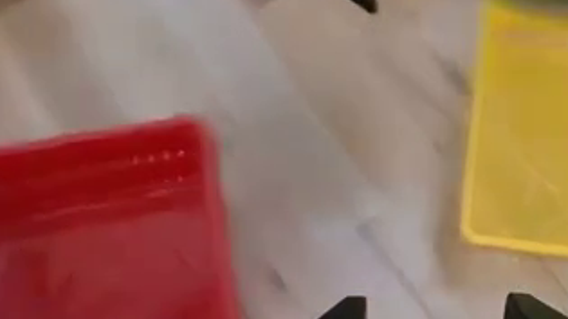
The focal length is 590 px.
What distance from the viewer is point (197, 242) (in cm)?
32.2

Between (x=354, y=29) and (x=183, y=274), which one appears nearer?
(x=183, y=274)

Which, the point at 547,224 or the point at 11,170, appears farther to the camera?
the point at 547,224

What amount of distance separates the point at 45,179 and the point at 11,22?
139mm

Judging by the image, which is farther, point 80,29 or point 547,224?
point 80,29

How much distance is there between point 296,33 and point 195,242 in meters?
0.142

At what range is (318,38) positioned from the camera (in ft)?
1.211

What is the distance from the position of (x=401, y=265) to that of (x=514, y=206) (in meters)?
0.074

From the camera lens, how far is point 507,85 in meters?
0.344

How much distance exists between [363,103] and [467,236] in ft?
0.332

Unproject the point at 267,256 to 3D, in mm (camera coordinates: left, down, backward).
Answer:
(8, 53, -323)

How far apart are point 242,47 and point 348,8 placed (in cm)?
7.0

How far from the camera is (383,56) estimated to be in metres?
0.360

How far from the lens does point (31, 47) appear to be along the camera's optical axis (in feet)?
1.266

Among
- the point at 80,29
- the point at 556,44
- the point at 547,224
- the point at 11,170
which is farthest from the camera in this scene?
the point at 80,29

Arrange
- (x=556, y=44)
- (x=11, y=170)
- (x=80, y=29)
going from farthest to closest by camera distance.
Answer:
1. (x=80, y=29)
2. (x=556, y=44)
3. (x=11, y=170)

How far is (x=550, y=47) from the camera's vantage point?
34.9 centimetres

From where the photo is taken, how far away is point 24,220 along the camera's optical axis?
12.86 inches

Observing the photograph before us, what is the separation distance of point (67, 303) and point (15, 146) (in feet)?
0.289

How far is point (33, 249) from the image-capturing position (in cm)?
32.9

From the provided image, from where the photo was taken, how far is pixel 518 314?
88 mm

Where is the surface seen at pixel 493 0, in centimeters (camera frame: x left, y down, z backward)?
(-13.0, -9.8, -35.8)

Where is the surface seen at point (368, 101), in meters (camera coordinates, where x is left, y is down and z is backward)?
(-0.051, -0.034, -0.350)
